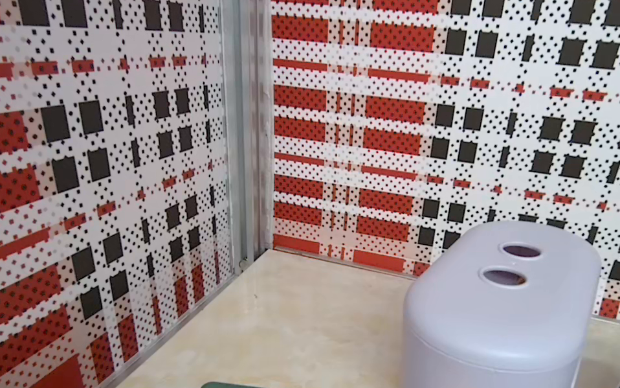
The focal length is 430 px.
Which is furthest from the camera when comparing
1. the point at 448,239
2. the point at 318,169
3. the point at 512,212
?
the point at 318,169

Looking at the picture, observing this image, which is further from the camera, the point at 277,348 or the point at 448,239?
the point at 448,239

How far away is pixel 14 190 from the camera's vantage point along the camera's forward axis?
30.6 cm

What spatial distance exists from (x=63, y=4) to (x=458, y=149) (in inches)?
14.64

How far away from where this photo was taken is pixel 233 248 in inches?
22.19

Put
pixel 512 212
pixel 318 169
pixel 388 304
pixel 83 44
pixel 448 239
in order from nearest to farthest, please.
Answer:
pixel 83 44
pixel 388 304
pixel 512 212
pixel 448 239
pixel 318 169

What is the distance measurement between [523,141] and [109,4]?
0.39 m

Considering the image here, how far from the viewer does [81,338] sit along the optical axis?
36.4 centimetres

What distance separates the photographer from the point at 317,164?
1.807 feet

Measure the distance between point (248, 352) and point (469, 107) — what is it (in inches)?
12.78

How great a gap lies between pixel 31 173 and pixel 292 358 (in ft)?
0.73

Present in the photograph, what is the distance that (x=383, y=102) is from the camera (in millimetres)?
501

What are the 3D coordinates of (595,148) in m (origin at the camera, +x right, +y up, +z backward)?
(0.294, 0.043, -0.433)

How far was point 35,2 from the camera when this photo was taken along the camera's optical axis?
1.017 feet

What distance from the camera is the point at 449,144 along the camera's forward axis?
0.49m

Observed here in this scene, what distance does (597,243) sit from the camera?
457 mm

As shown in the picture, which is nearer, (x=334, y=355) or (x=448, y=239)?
(x=334, y=355)

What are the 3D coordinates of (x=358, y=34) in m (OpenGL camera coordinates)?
(0.055, 0.155, -0.489)

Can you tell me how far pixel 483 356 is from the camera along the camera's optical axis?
202mm

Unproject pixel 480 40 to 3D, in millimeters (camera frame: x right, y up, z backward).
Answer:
(173, 141, -447)

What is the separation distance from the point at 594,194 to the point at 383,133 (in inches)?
9.28

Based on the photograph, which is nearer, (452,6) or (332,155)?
(452,6)

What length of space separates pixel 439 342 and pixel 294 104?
374mm
